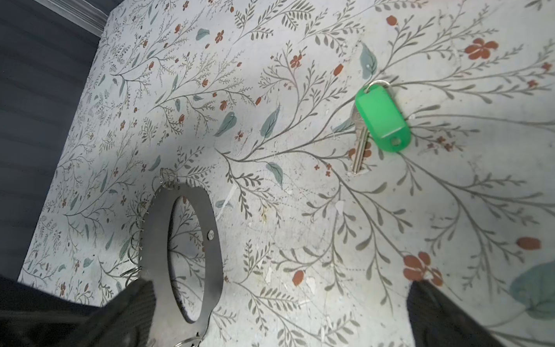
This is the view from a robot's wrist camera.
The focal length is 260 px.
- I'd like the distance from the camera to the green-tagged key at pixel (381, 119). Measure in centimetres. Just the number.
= 16.9
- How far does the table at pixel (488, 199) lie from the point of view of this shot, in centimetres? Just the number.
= 13.6
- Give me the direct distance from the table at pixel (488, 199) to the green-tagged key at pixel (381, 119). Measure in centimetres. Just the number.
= 7.0
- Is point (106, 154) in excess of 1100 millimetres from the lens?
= No.
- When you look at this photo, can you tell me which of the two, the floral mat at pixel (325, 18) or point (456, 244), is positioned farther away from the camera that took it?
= floral mat at pixel (325, 18)
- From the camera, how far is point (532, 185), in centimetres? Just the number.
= 12.7
